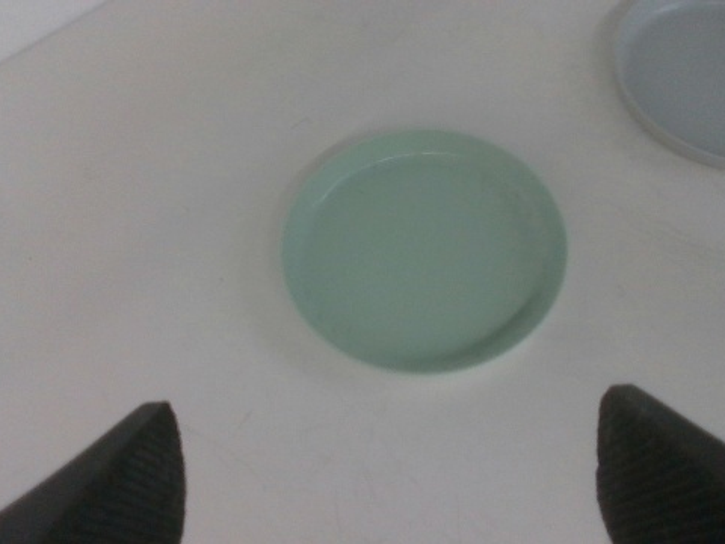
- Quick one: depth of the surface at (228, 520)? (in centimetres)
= 39.0
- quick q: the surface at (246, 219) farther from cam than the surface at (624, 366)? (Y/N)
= Y.
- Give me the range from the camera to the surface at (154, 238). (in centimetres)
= 48.8
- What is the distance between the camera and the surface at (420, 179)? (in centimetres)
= 50.1
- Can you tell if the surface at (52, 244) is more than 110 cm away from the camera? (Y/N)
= N.
